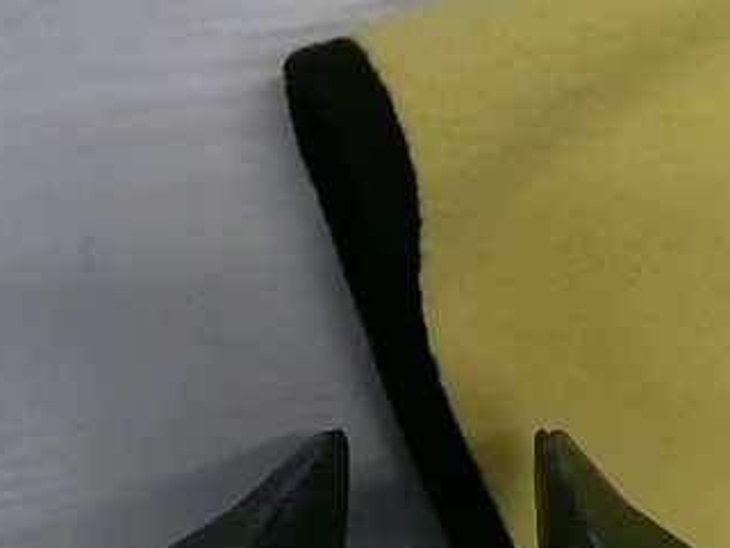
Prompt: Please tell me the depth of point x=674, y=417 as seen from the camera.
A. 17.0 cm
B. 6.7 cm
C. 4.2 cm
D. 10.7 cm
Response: A.

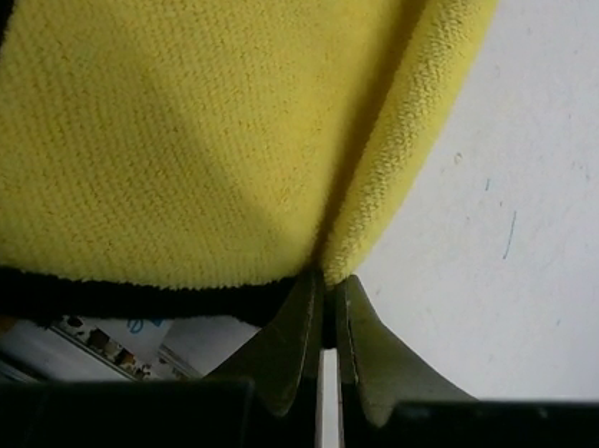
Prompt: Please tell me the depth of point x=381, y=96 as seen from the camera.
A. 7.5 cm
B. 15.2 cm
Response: B.

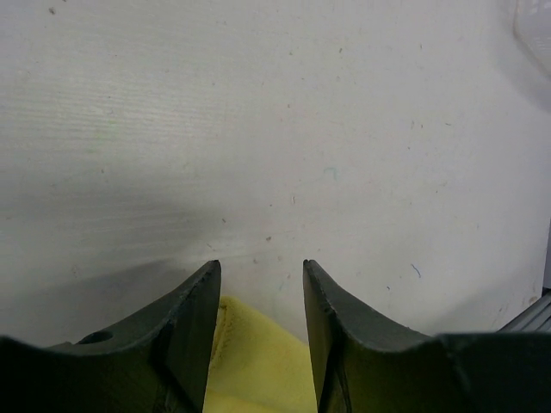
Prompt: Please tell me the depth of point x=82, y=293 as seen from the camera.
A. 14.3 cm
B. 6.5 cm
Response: A.

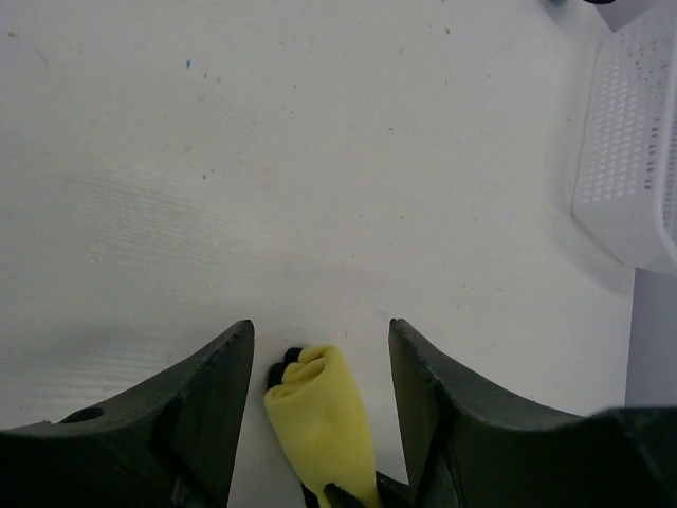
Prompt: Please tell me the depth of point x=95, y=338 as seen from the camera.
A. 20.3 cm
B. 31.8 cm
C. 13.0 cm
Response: A.

